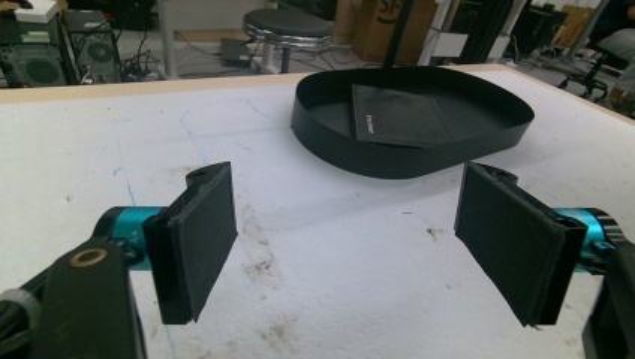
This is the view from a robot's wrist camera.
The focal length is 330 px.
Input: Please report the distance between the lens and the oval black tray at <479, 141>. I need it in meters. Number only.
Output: 0.300
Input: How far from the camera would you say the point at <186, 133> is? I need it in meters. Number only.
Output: 0.270
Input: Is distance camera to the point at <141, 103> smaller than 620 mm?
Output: Yes
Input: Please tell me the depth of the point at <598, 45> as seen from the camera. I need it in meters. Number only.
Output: 2.497
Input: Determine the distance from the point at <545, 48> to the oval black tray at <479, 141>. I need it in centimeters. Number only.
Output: 427.6
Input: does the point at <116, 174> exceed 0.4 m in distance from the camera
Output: No
